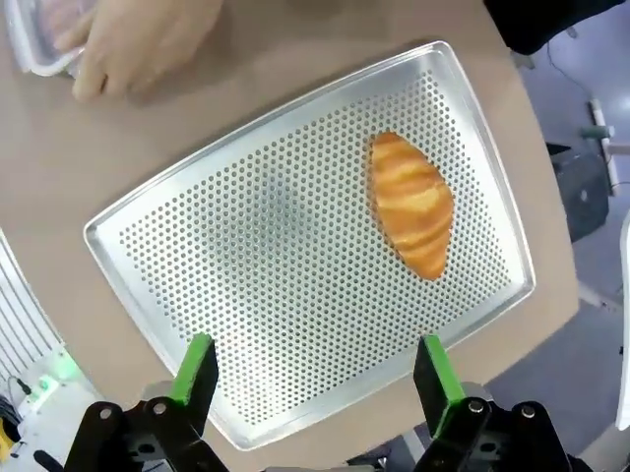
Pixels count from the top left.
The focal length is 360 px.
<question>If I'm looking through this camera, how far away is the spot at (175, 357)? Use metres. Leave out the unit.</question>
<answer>0.341</answer>
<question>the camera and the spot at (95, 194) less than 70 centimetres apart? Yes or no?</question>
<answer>yes</answer>
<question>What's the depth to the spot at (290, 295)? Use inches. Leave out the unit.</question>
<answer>13.5</answer>
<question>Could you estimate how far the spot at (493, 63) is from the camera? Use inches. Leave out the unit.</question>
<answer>12.6</answer>
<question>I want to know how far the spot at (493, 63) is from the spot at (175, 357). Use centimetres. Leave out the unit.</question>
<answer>46.4</answer>
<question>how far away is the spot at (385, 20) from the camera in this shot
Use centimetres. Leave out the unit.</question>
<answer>29.8</answer>
